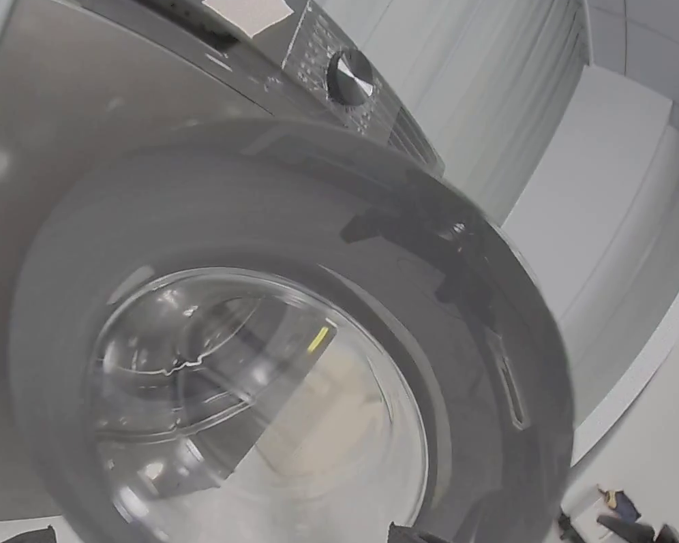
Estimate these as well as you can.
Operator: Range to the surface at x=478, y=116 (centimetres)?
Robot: Roughly 169.8 cm from the viewpoint.
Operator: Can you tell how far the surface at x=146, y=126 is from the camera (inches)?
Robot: Roughly 10.3 in.
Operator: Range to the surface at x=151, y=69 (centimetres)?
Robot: Estimated at 24.2 cm.
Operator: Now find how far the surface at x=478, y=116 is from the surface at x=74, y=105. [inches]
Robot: Estimated: 71.5 in.
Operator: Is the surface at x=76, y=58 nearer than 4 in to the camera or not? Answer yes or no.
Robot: no
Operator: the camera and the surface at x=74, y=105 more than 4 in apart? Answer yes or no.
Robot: yes
